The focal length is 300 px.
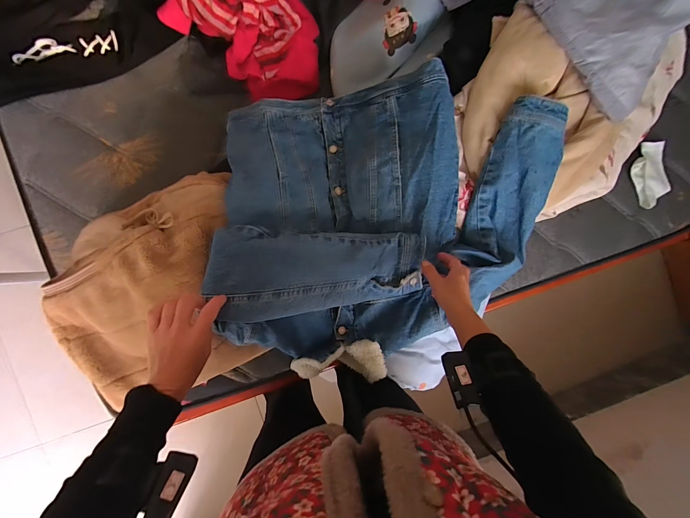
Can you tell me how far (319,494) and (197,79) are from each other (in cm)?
85.0

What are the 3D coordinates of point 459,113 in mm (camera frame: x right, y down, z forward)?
(237, -301, 625)

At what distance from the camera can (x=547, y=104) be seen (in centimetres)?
56.0

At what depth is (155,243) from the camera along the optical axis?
0.51m

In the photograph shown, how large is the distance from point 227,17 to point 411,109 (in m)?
0.43

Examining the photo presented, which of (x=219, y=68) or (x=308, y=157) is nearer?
(x=308, y=157)

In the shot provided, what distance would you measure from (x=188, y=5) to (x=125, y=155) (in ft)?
1.16

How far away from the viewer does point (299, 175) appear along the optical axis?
1.915ft

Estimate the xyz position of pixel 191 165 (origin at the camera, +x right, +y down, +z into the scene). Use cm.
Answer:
(-37.6, -23.0, 73.9)

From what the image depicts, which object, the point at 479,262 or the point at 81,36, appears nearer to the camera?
the point at 479,262

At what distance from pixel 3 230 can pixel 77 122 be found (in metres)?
0.84

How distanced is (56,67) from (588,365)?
202.4 centimetres

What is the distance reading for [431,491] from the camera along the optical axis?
193 millimetres

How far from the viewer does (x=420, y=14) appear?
2.168 ft

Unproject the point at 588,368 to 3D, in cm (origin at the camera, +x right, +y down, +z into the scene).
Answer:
(105.6, 47.6, 130.6)

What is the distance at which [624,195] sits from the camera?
81.8cm

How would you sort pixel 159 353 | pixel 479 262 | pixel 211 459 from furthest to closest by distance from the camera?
pixel 211 459, pixel 479 262, pixel 159 353

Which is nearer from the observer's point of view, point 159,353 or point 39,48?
point 159,353

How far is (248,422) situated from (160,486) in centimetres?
98.9

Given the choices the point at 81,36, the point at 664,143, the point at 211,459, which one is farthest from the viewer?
the point at 211,459

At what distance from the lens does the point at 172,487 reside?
1.097 feet

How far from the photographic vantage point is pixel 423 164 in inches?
22.78

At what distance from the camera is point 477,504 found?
0.19 meters
